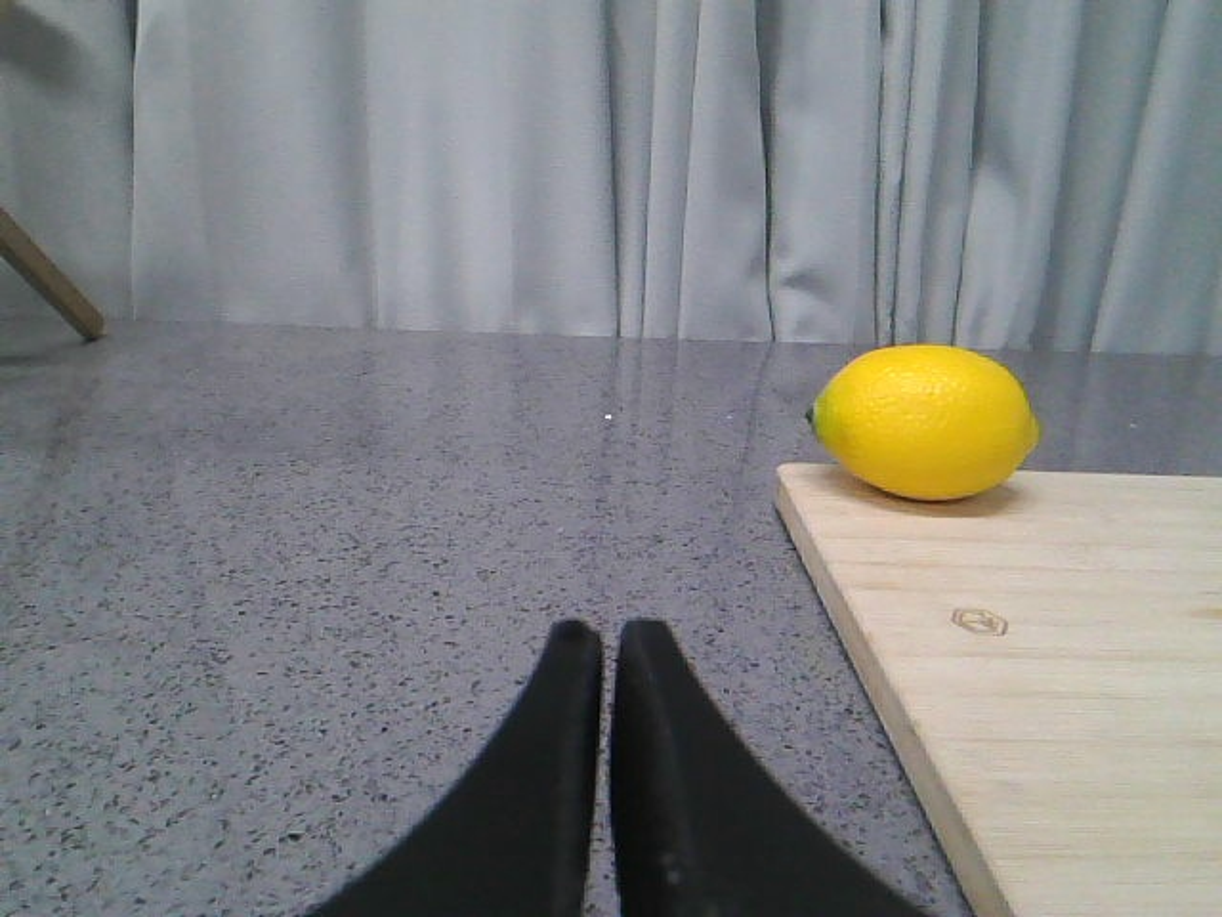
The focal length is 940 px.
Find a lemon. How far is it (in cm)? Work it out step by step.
Location: (928, 421)
Edges: (812, 423), (1037, 423)
Apparent size = 1037 - 812 = 225 px
True size: about 8.9 cm
Depth = focal length * true size / apparent size = 940 * 8.9 / 225 = 37.2 cm
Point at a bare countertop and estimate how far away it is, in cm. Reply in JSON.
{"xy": [382, 537], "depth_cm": 38.6}
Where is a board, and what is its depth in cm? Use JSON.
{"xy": [1032, 648], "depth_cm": 29.3}
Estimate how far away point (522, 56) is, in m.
0.66
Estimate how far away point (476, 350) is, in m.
0.68
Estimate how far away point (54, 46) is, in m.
0.65
